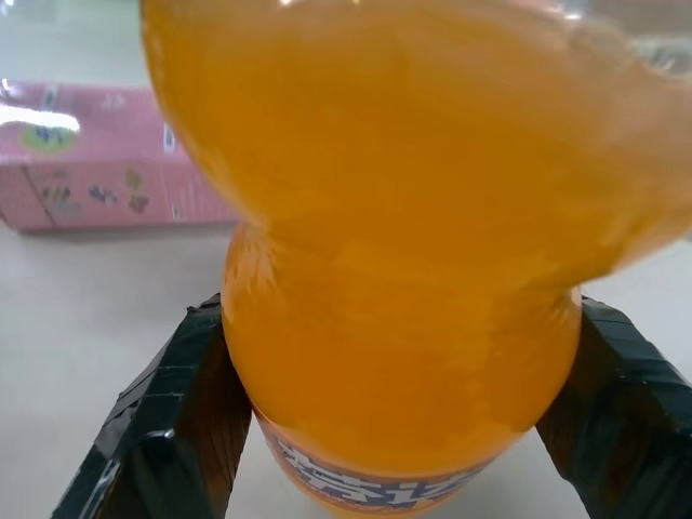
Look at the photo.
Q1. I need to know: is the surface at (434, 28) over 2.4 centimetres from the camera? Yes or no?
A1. yes

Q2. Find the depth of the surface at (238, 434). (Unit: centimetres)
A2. Looks like 7.5 centimetres.

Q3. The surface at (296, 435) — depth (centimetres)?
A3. It's about 6.1 centimetres away.

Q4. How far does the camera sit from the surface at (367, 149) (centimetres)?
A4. Maybe 4.9 centimetres.

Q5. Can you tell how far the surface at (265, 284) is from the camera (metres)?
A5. Somewhere near 0.058 metres.

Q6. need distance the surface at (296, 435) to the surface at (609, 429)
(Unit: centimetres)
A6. Estimated: 4.7 centimetres.

